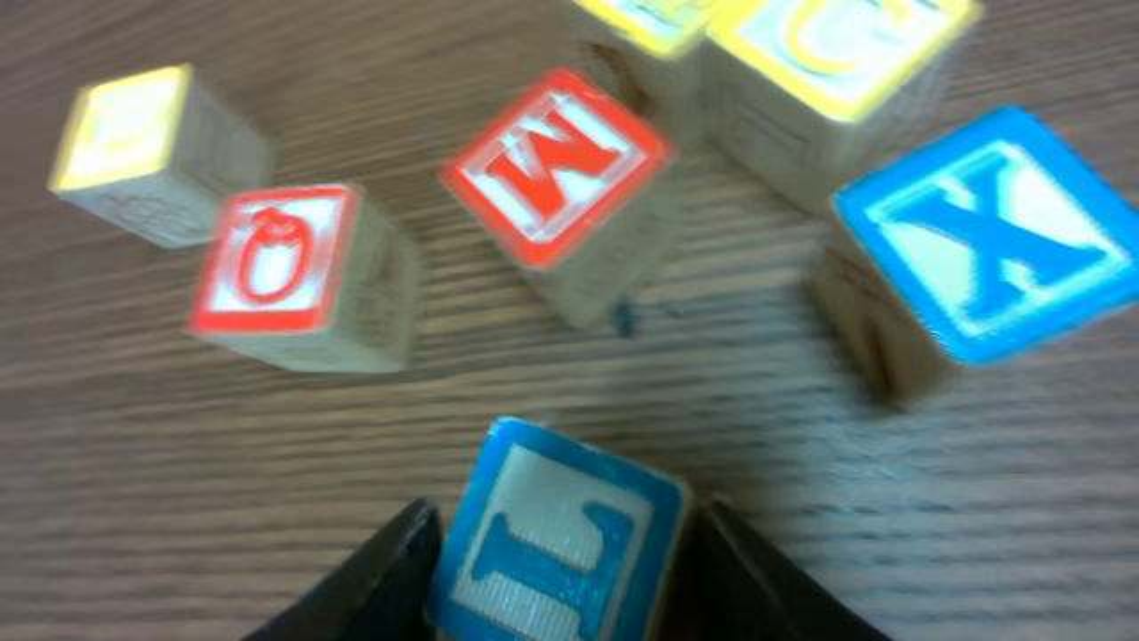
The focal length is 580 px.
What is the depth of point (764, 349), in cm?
11.0
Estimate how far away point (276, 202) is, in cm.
11.1
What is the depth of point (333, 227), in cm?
10.6
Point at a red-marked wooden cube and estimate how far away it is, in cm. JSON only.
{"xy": [556, 177], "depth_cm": 9.5}
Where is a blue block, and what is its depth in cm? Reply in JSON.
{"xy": [559, 545], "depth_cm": 7.8}
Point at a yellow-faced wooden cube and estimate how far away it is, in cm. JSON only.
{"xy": [161, 150], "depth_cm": 12.7}
